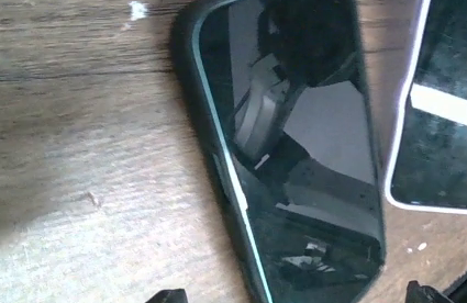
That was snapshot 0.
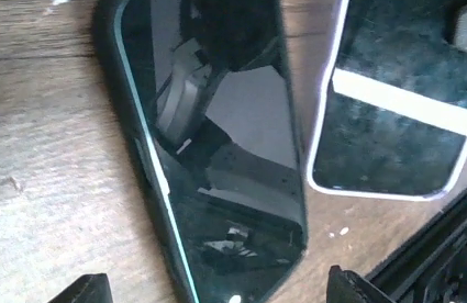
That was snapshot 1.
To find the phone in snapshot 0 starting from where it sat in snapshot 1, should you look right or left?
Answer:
right
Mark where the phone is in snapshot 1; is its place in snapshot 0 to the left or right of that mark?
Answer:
right
